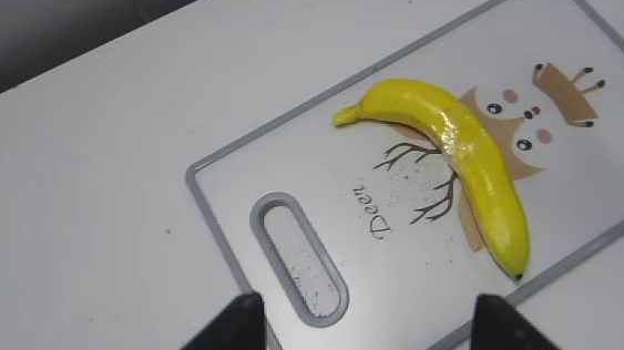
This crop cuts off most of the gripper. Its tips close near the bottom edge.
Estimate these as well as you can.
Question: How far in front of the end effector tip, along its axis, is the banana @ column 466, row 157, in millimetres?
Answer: About 277 mm along the axis.

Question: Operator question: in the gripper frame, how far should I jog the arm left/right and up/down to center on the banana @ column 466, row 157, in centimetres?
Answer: Move 7.4 cm right and 4.3 cm down.

